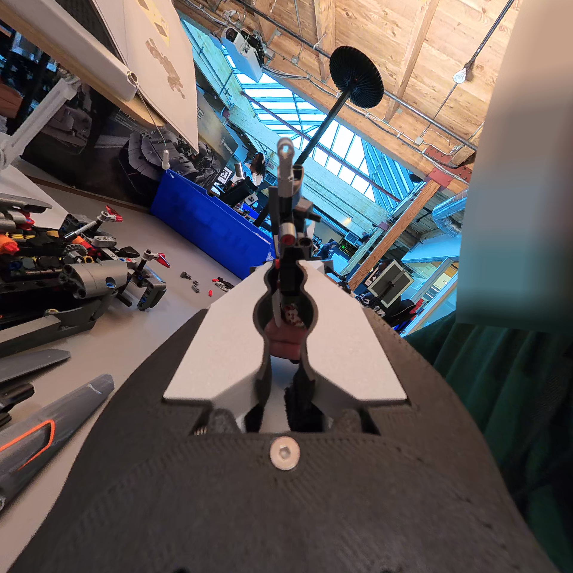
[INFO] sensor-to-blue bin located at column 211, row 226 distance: 52 centimetres.
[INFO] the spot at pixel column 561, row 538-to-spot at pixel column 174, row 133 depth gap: 31 centimetres.
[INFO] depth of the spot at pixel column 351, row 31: 318 centimetres.
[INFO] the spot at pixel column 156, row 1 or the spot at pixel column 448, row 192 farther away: The spot at pixel column 448, row 192.
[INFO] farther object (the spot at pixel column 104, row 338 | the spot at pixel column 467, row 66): The spot at pixel column 467, row 66.
